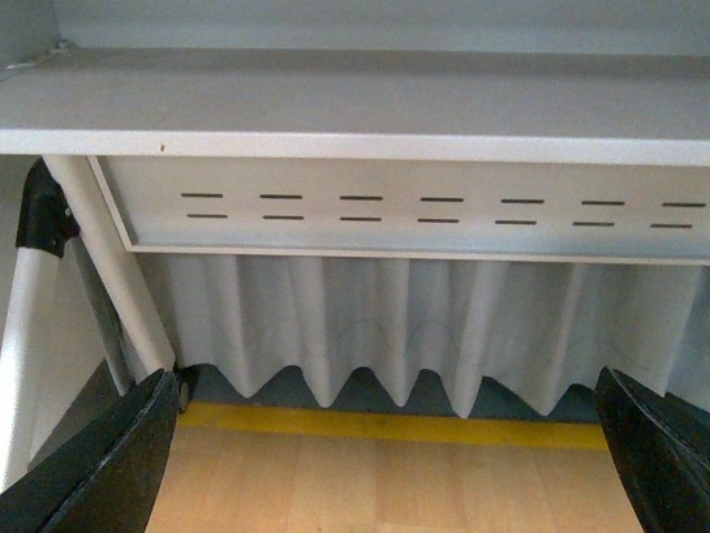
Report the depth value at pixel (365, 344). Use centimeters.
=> approximately 78.2 cm
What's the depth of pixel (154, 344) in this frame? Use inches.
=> approximately 27.3 in
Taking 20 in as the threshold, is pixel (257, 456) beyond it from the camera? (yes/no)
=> yes
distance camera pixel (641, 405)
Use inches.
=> approximately 3.4 in
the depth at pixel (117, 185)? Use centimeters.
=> approximately 54.3 cm
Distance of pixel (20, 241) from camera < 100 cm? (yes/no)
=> yes
